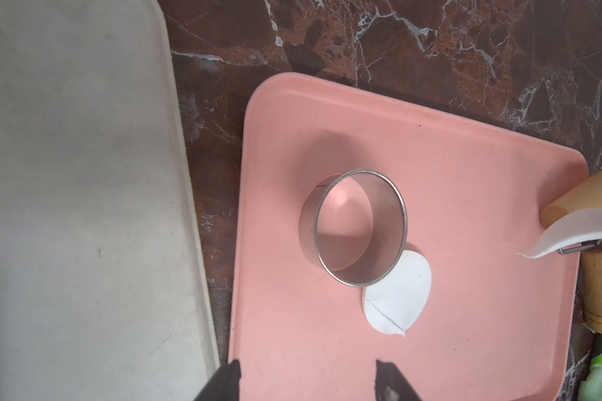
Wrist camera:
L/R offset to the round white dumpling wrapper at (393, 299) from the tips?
Right by 7.1 cm

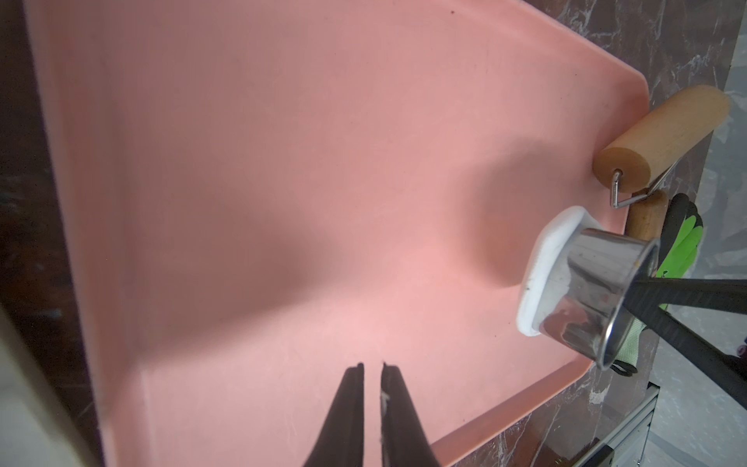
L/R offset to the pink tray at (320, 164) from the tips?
Left by 2.2 cm

